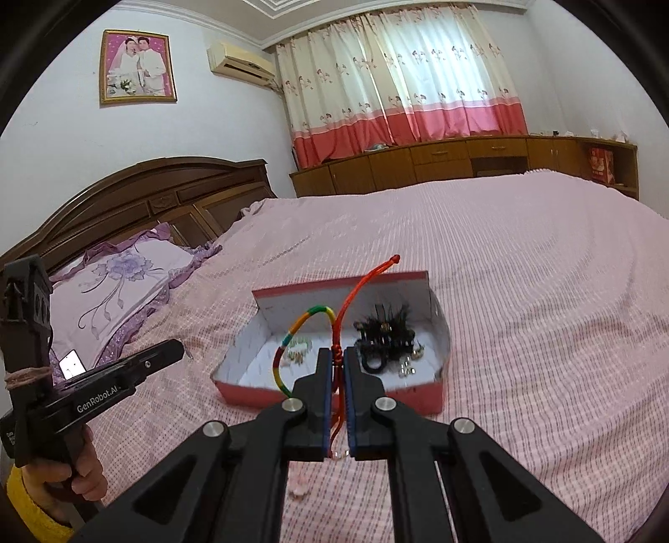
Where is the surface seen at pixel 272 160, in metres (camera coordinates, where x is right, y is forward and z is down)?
(-0.562, 2.023, -1.147)

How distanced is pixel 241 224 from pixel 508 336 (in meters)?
1.164

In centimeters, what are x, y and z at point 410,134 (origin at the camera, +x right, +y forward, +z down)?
(71.0, 203.3, -147.3)

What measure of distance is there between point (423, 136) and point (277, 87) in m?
1.594

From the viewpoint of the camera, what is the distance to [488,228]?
54.0 centimetres

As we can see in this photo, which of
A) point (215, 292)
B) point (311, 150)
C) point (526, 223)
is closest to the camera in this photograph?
point (526, 223)

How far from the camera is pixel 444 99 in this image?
1.823m

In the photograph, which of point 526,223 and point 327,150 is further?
point 327,150

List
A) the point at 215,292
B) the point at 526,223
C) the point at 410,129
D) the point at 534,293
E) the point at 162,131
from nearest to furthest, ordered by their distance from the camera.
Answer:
the point at 534,293 < the point at 526,223 < the point at 215,292 < the point at 162,131 < the point at 410,129

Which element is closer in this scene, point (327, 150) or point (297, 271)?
point (297, 271)

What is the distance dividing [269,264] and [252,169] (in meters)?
1.307

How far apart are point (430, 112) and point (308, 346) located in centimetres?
256.5

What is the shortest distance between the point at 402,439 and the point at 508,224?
0.659 metres

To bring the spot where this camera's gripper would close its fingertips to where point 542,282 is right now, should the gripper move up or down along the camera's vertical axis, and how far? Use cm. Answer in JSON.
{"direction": "up", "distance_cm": 4.8}

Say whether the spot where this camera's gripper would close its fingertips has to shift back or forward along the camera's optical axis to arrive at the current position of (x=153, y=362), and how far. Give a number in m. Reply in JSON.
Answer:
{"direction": "forward", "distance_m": 0.021}

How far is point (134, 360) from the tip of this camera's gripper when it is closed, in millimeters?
139

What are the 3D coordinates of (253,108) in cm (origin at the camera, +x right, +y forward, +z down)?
(-71.5, 174.2, -157.7)

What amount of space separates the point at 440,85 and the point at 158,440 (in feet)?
9.725

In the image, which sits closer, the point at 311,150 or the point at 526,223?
the point at 526,223

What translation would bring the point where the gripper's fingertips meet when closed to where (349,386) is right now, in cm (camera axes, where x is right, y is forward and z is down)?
(0.4, -4.0, -0.1)

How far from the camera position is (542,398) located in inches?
6.92

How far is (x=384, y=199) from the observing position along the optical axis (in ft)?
3.520

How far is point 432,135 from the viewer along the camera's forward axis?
2.027 meters

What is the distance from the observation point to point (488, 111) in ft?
5.710

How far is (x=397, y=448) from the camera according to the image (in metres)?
0.058

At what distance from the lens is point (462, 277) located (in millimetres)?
404

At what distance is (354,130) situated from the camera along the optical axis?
212.8cm
